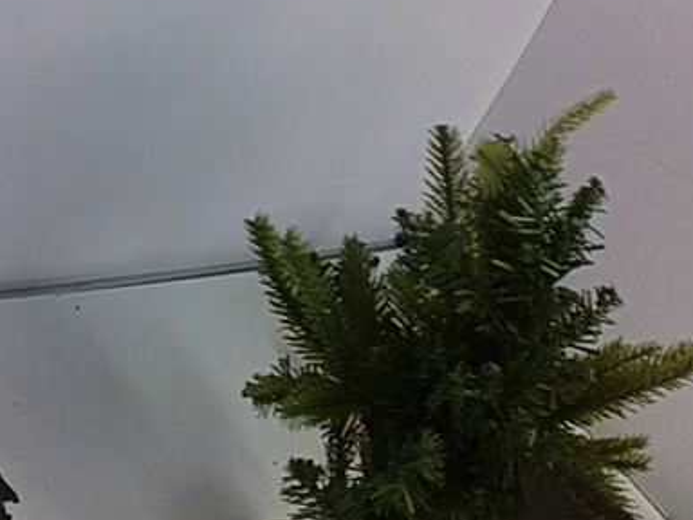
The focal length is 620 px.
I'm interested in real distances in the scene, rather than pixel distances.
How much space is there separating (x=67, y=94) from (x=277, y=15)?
0.218 m

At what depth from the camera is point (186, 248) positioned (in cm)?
72.5

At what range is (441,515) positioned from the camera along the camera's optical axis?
30.9cm

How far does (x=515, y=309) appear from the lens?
28.8 cm

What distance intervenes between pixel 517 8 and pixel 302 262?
0.713 metres

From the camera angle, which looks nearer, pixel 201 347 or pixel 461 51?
pixel 201 347

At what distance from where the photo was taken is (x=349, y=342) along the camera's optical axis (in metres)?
0.323

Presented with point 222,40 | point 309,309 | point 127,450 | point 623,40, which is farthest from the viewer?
point 623,40

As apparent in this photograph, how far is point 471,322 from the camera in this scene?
296 millimetres

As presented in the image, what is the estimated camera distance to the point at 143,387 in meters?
0.555

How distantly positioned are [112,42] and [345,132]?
37.7cm

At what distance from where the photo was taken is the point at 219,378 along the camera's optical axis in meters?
0.616

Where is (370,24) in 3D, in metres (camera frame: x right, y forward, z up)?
(0.031, 0.663, 0.265)

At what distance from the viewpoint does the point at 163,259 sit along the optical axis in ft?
2.334

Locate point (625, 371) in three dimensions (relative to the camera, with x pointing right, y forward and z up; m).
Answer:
(0.148, 0.302, -0.061)

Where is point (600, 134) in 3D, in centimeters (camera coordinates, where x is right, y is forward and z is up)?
(38.2, 85.5, 17.7)

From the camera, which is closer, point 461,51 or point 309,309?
point 309,309

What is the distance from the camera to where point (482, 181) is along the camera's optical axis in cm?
28.3

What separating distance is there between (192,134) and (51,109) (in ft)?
0.542

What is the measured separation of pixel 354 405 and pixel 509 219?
4.97 inches

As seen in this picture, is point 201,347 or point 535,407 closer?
point 535,407

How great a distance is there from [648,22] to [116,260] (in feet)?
2.579

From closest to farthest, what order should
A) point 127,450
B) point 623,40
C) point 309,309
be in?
point 309,309 → point 127,450 → point 623,40
